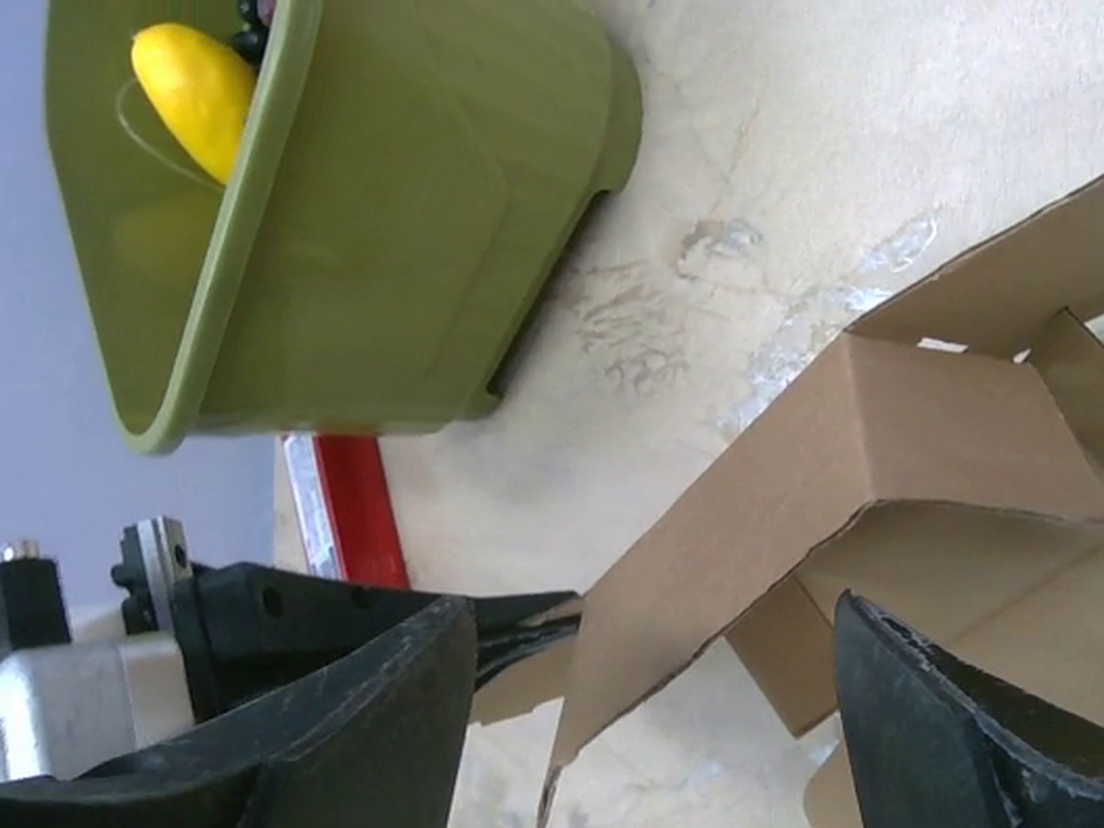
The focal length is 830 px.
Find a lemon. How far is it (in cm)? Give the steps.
Location: (197, 82)
Opposite edges: (166, 125), (236, 55)
Apparent size = sqrt((236 - 166)^2 + (125 - 55)^2) = 99 px
True size: about 6.2 cm
Distance = focal length * true size / apparent size = 830 * 6.2 / 99 = 52.0 cm
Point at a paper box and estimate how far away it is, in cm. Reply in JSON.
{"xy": [969, 490], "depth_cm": 15.6}
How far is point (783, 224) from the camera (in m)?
0.323
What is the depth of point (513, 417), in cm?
44.7
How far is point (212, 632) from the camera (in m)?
0.183
